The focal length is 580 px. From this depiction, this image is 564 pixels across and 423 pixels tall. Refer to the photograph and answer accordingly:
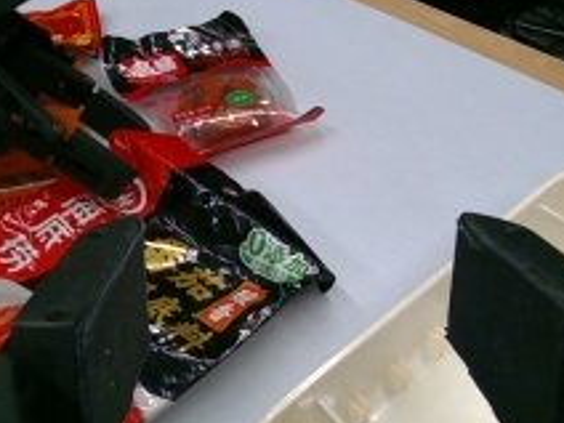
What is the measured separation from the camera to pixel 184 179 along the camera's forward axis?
0.997ft

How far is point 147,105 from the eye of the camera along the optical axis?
1.295 ft

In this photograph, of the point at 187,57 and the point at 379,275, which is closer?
the point at 379,275

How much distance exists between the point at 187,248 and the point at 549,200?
174 millimetres

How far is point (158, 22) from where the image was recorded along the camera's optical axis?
1.626 ft

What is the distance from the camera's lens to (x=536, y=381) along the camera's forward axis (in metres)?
0.078

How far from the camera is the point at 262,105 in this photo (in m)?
0.377

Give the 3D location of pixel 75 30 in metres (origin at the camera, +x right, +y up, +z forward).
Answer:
(-0.167, 0.147, 0.460)

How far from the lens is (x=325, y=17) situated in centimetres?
50.2

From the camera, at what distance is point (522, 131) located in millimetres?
391

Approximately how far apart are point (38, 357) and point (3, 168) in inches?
11.95

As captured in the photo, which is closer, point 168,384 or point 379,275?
point 168,384

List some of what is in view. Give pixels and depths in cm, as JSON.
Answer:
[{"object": "packet", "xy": [222, 256], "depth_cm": 28.5}]

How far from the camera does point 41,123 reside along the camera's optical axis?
0.269m

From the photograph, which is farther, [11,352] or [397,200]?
[397,200]

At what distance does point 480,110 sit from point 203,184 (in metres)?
0.214

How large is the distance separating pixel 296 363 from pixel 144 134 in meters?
0.158

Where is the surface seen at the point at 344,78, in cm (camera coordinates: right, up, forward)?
(4.6, 9.9, 43.5)
